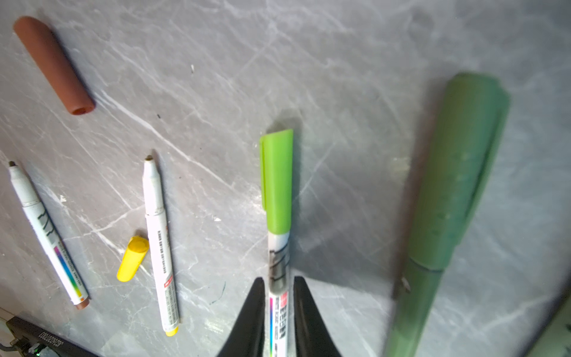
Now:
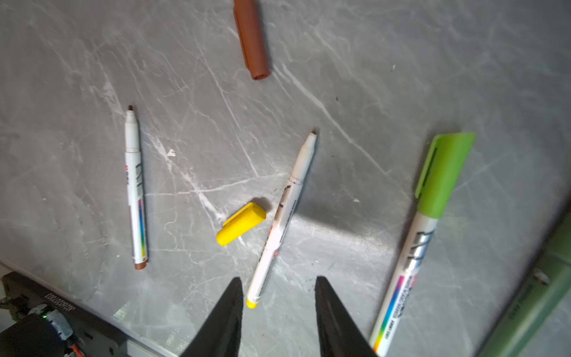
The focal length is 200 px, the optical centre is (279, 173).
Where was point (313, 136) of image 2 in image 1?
[149, 163]
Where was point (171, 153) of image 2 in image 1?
[62, 198]
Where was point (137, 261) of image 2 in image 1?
[76, 302]
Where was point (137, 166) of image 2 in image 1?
[40, 217]
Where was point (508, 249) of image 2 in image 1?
[375, 251]
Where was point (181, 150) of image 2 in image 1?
[68, 195]
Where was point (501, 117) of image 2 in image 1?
[315, 100]
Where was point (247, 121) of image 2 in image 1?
[101, 156]
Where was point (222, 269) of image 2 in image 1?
[144, 299]
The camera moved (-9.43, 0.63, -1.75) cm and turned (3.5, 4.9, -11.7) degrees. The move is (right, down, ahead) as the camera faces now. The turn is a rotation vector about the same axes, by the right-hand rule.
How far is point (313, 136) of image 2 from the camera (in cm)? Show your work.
Match in image 1: (149, 163)
Lens distortion: small
Without the rotation = (149, 163) rotated by (-3.5, -4.9, 11.7) degrees = (128, 145)
Shift in x = 128 − 313 = -185 px
Pixels from centre = 128 − 279 = -151 px
Depth = (focal length × move right − pixels from centre × move ahead) / shift = (200 × (-9.43) − (-151) × (-1.75)) / (-185) = (-1886 − 264.25) / (-185) = -2150.25 / (-185) = 11.6 cm
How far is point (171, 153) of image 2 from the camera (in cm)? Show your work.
Match in image 1: (62, 198)
Lens distortion: small
Without the rotation = (62, 198) rotated by (-3.5, -4.9, 11.7) degrees = (18, 162)
Shift in x = 18 − 171 = -153 px
Pixels from centre = 18 − 279 = -261 px
Depth = (focal length × move right − pixels from centre × move ahead) / shift = (200 × (-9.43) − (-261) × (-1.75)) / (-153) = (-1886 − 456.75) / (-153) = -2342.75 / (-153) = 15.3 cm
